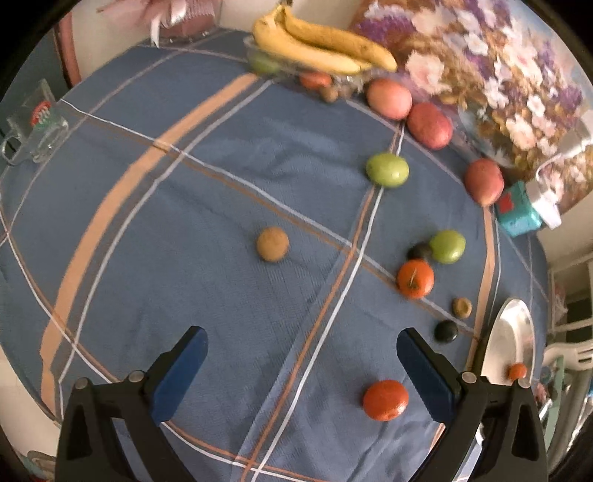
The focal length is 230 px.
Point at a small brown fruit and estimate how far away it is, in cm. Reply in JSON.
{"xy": [272, 245], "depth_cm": 17.2}
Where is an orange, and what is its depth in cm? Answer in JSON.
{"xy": [386, 400], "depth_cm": 14.8}
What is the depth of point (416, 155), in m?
0.274
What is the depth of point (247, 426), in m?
0.144
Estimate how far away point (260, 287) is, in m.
0.179
